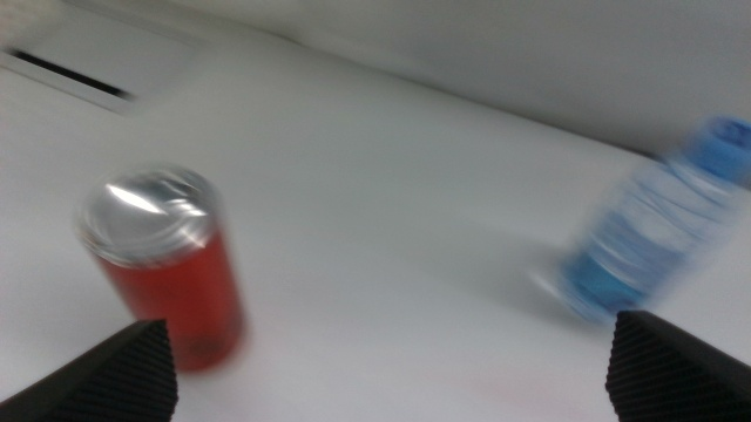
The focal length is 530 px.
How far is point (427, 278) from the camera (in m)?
0.386
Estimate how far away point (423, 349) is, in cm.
35.3
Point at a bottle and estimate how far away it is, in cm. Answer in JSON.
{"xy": [663, 220], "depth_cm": 30.4}
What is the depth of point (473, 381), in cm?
34.3
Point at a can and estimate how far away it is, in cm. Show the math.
Position in the image: (149, 212)
Endpoints: (123, 298), (222, 229)
Size in the image = sqrt((222 - 123)^2 + (298 - 229)^2) = 121 px
Physical size: about 5.8 cm
Depth = focal length * physical size / size in the image = 530 * 5.8 / 121 = 25.4 cm
